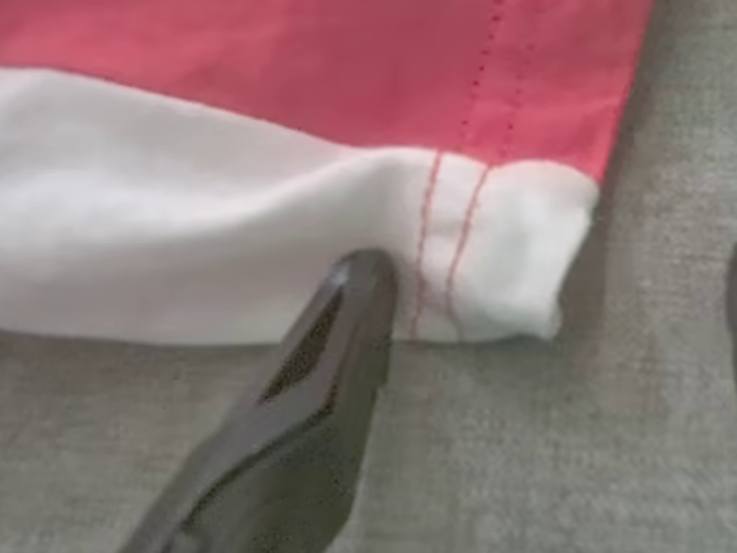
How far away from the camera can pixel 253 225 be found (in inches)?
4.17

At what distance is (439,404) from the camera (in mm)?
104

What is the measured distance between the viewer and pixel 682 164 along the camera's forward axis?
0.108 metres

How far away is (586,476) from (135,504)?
53mm

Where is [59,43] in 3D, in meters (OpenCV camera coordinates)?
(-0.037, -0.028, 0.116)

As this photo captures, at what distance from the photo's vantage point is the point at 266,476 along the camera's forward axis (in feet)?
0.269

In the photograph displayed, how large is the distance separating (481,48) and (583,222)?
2.5cm

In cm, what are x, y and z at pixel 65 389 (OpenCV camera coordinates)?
(-3.8, 1.4, 12.7)

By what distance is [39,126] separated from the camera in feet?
0.366

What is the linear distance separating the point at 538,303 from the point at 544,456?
0.016m

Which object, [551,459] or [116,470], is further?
[116,470]

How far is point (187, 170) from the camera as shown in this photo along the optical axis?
110mm

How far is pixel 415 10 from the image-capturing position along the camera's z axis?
0.108m

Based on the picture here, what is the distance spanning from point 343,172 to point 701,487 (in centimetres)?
5.2

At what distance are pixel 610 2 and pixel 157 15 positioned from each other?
0.055 metres

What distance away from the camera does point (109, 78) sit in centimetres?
11.4

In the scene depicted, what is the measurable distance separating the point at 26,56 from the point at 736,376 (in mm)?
91

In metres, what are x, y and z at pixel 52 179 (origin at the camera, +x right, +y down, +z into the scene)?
(-0.035, -0.011, 0.111)

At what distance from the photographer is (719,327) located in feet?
0.312
